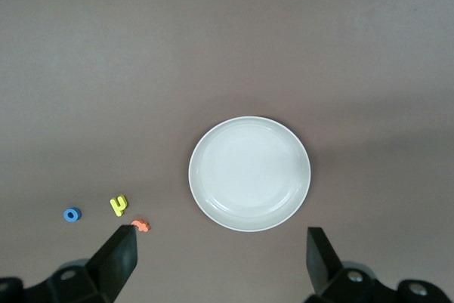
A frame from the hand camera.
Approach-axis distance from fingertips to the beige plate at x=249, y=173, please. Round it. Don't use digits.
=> Thirty-three centimetres.
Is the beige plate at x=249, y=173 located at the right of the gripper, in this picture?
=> Yes.
